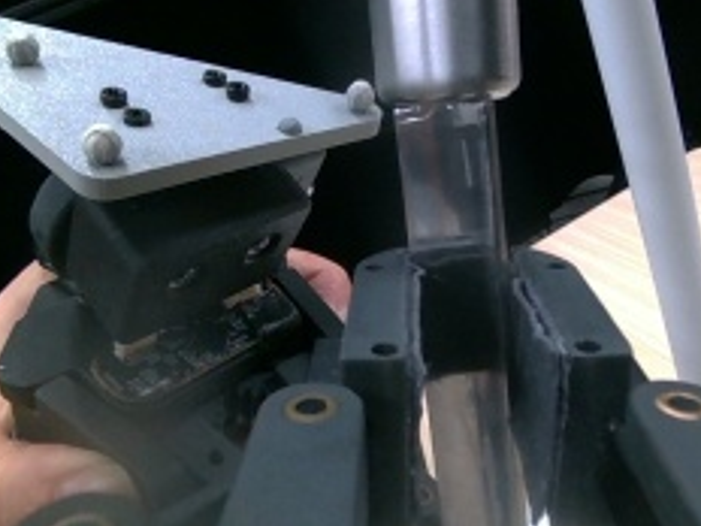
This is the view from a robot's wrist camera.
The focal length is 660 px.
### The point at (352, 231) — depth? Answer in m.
I'd say 1.276 m.

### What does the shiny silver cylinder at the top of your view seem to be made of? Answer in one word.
Metal

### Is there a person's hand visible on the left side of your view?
Yes, part of a person's hand is visible on the left.

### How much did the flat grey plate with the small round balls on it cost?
I can't tell from the photo what the plate cost.

